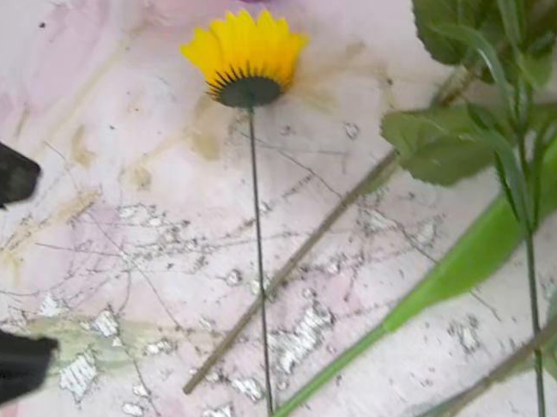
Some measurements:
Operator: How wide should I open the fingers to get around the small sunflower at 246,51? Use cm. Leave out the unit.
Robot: 5.2
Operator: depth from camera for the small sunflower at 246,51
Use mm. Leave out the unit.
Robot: 303
